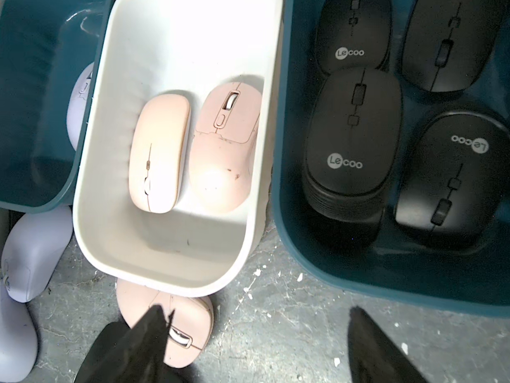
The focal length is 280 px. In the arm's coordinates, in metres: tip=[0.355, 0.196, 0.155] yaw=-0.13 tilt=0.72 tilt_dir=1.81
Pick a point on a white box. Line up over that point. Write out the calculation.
White box: pixel (153, 269)
Going straight down, the gripper lands at: (315, 262)
Gap right in the image ≈ -0.119 m
Gap up in the image ≈ -0.005 m
Image right, in the arm's axes = (cos(yaw), sin(yaw)) = (cos(-0.13), sin(-0.13)) = (0.992, -0.130)
Image up, in the arm's axes = (-sin(yaw), cos(yaw)) = (0.130, 0.992)
Move = gap right · image right + gap up · image up = -0.119 · (0.992, -0.130) + (-0.005) · (0.130, 0.992) = (-0.119, 0.011) m
Goal = tip + move = (0.355, 0.196) + (-0.119, 0.011) = (0.236, 0.207) m
Distance to move = √((-0.119)² + 0.011²) = 0.120 m
Already lined up (within 0.02 m)? 0.120 ≥ 0.02, so no
